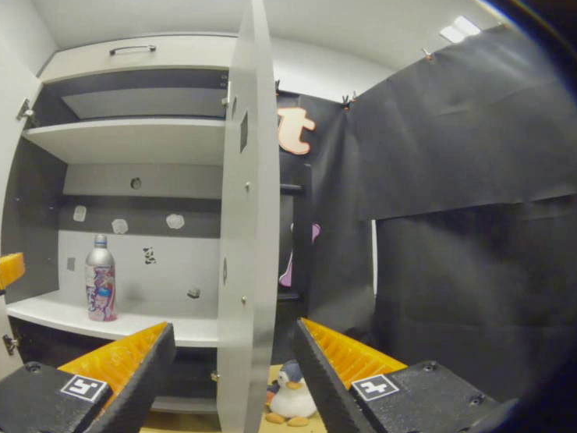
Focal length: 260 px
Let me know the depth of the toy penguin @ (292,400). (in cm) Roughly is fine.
It's roughly 45 centimetres from the lens.

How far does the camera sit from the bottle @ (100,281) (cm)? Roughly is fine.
About 35 centimetres.

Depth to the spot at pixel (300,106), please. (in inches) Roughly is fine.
It's 45 inches away.

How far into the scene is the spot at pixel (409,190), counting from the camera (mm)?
Estimated at 821 millimetres.

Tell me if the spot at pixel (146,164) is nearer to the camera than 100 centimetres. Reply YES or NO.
YES

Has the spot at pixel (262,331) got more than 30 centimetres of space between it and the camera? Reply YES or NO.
NO

